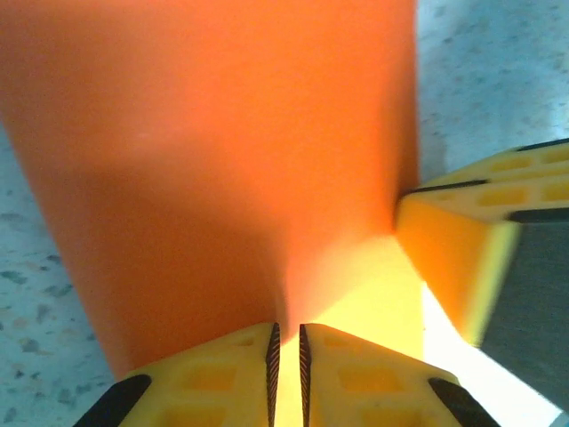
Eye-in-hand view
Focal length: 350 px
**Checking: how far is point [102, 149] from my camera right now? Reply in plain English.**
In camera coordinates, point [102, 149] has a depth of 2.4 inches.

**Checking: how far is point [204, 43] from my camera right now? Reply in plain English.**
In camera coordinates, point [204, 43] has a depth of 2.6 inches.

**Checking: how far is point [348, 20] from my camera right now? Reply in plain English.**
In camera coordinates, point [348, 20] has a depth of 3.1 inches.

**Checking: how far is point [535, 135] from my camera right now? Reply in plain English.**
In camera coordinates, point [535, 135] has a depth of 5.3 inches.

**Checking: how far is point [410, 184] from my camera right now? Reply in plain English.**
In camera coordinates, point [410, 184] has a depth of 4.2 inches.

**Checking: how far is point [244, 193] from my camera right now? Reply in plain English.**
In camera coordinates, point [244, 193] has a depth of 3.1 inches.

